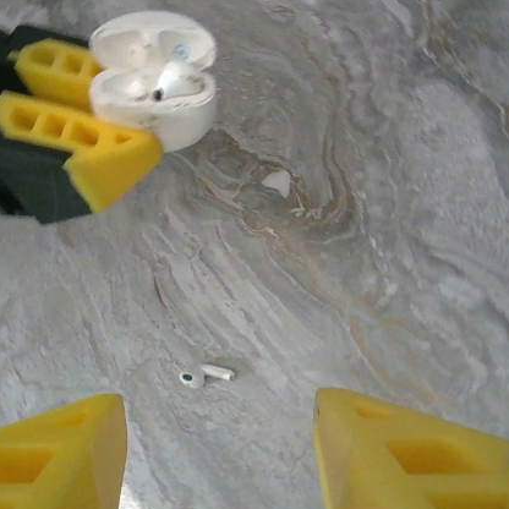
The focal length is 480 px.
Q: Suppose the image is cut in two down the middle and only the left piece is saved. Is the charging case at (154, 86) in the saved piece?
A: yes
Q: If this photo were mirrored left to right, would the charging case at (154, 86) end up on the right half?
A: yes
